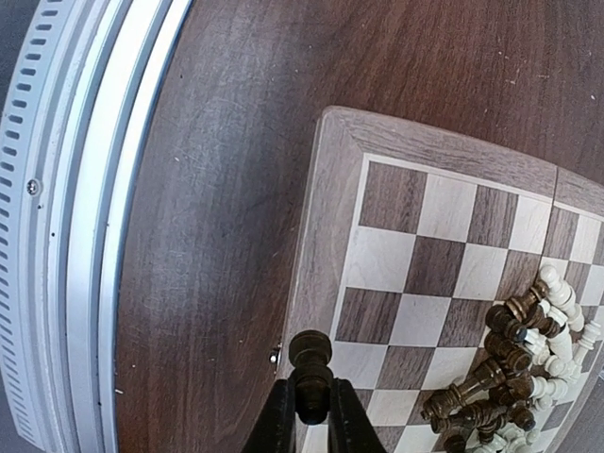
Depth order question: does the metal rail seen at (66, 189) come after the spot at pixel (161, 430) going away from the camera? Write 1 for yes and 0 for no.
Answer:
0
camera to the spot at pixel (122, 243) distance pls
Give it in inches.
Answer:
I'd estimate 6.7 in.
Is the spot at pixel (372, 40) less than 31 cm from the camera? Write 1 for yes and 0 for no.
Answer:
1
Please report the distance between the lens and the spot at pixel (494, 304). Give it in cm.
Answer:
Somewhere near 15.9 cm.
